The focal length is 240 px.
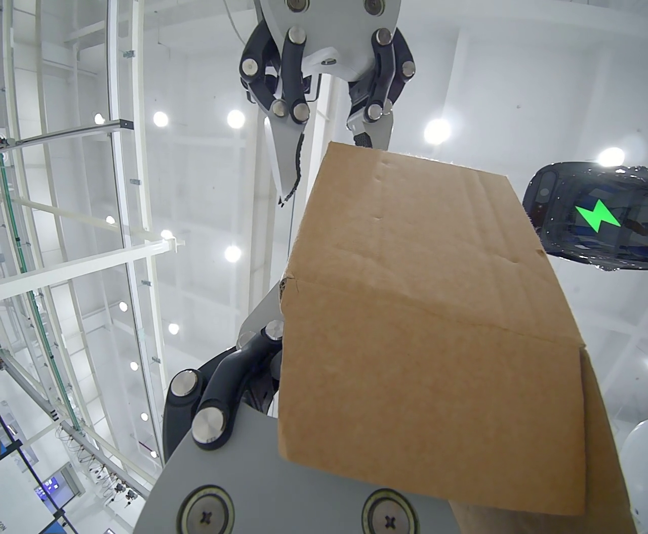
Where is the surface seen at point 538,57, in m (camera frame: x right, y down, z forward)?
(2.276, -2.014, 2.022)

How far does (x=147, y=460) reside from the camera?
5.787 m

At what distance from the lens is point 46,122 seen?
384.5 cm

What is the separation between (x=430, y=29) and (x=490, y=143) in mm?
1342

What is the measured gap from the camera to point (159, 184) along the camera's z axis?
3929 millimetres

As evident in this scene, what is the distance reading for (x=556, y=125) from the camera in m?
2.123

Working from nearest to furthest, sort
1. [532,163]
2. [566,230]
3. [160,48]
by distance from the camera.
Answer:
[566,230], [532,163], [160,48]

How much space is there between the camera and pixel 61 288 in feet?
15.405

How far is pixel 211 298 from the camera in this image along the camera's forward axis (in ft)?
13.618

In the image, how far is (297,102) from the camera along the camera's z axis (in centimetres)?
12.8

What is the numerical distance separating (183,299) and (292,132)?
4.917 metres

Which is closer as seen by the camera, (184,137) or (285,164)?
(285,164)

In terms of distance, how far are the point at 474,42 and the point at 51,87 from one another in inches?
243.32

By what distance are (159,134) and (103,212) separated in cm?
191.2

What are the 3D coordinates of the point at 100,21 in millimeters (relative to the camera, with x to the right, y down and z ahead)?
(-2910, -3471, 3090)

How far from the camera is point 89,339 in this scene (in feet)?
16.555

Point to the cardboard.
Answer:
[426, 314]

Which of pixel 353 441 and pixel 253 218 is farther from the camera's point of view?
pixel 253 218
